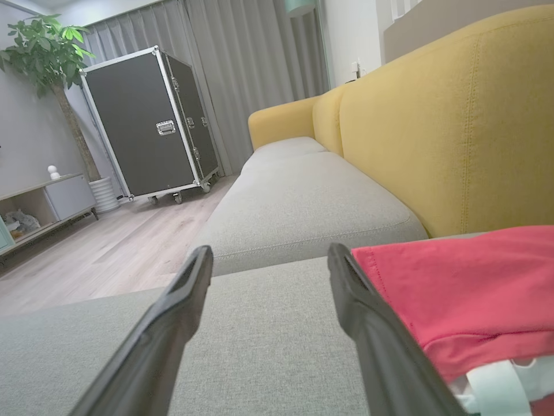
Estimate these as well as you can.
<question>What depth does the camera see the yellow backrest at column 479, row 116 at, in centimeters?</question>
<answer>About 48.6cm</answer>
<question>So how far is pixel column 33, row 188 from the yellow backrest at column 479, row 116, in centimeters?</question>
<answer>About 280.6cm</answer>
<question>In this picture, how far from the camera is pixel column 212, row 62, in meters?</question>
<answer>About 3.393m</answer>
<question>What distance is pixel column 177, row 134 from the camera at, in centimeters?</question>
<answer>About 251.4cm</answer>
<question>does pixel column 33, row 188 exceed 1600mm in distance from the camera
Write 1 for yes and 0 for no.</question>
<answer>1</answer>
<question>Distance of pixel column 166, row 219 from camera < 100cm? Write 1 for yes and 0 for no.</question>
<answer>0</answer>
